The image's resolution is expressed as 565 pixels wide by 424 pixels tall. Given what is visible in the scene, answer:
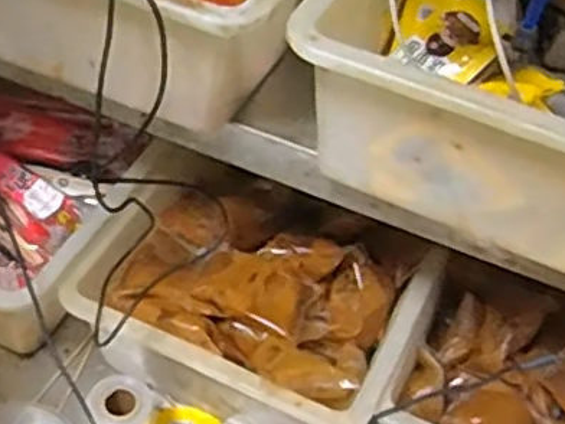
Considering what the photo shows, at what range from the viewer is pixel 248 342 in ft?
2.328

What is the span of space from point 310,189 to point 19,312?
0.928ft

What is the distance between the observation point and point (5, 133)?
3.002ft

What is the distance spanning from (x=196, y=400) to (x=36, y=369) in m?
0.149

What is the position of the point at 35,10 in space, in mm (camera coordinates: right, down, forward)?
(-160, -129, 539)

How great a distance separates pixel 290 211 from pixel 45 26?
0.981ft

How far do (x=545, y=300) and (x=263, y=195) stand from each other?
263 mm

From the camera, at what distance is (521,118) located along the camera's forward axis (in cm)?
43.3

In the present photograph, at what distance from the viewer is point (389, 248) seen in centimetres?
75.6

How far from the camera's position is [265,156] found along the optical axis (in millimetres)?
588

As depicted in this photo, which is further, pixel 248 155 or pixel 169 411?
pixel 169 411

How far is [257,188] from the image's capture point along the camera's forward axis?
2.527ft

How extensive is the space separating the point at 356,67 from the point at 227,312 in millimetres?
302

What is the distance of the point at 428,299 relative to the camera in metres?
0.726

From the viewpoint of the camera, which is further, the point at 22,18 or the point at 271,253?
the point at 271,253

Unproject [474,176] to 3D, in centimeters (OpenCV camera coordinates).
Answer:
(11.1, -2.0, 49.1)

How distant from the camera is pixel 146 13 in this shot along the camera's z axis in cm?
48.8

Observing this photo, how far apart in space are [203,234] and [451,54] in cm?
29.4

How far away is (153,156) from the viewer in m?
0.788

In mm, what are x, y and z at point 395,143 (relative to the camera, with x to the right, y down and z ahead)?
(66, -40, 497)

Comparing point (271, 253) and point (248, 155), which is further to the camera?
point (271, 253)
